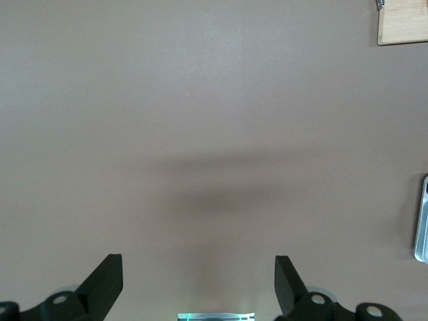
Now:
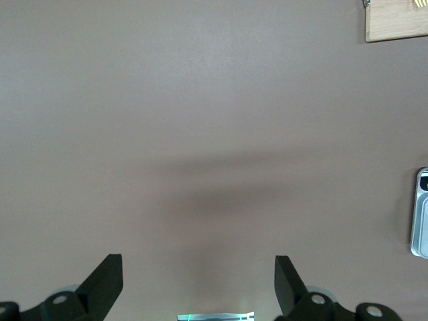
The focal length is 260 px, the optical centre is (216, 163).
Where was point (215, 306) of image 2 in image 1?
[215, 306]
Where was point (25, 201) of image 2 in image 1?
[28, 195]
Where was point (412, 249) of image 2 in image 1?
[416, 254]
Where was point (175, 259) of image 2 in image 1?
[177, 258]
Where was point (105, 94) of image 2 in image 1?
[113, 89]
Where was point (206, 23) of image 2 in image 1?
[218, 21]
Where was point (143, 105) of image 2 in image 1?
[151, 102]
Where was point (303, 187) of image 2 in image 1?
[308, 189]
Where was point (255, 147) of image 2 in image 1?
[262, 147]
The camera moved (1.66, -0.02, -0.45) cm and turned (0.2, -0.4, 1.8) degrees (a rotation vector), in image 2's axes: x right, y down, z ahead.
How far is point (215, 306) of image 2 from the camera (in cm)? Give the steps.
Same point in image 1: (215, 306)
Lens distortion: small
With the camera's turn undone = (215, 306) rotated by (-0.2, 0.4, -1.8) degrees = (221, 307)
Disparity in x = 221 − 215 = 6 px, too small to triangulate
Depth ≈ 65.3 cm
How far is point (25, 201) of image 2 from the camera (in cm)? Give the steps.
Same point in image 1: (28, 195)
Lens distortion: small
With the camera's turn undone = (28, 195) rotated by (-0.2, 0.4, -1.8) degrees = (32, 202)
Disparity in x = 32 − 25 = 7 px, too small to triangulate
Depth ≈ 60.0 cm
